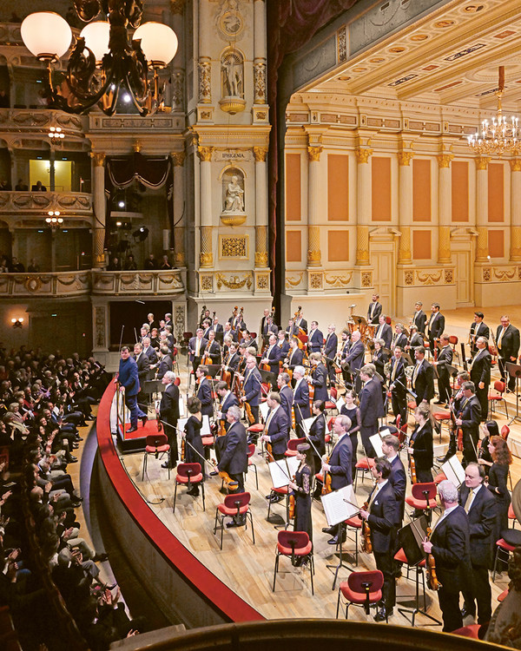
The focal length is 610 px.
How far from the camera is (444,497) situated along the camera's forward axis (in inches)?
203

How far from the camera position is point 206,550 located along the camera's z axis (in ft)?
23.5

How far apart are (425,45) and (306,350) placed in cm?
772

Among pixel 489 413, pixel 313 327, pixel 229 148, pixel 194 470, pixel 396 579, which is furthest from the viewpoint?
pixel 229 148

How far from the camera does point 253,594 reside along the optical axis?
622 centimetres

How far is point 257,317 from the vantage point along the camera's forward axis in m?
18.2

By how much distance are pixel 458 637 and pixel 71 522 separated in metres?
6.99

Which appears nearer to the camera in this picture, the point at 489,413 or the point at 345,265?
the point at 489,413

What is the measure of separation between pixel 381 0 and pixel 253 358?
25.3 ft

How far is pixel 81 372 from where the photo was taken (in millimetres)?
15211

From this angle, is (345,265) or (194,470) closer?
(194,470)

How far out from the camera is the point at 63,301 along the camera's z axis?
19.4 meters

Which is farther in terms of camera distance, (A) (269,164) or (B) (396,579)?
(A) (269,164)

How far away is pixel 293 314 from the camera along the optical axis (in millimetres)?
18781

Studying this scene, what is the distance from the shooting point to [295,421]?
9992mm

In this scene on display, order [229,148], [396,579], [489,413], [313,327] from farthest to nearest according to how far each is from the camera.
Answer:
[229,148] → [313,327] → [489,413] → [396,579]

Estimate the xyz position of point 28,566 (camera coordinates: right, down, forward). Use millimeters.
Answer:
(-2393, 2482, 6270)

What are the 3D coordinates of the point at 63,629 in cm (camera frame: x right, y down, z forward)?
(-156, 241, 482)

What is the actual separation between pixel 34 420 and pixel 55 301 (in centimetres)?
941

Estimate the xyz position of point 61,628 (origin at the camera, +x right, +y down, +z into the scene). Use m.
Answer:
(-1.60, 2.44, 4.89)

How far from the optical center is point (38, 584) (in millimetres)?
5484

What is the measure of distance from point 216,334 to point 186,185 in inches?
280

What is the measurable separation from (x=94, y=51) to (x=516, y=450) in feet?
27.0
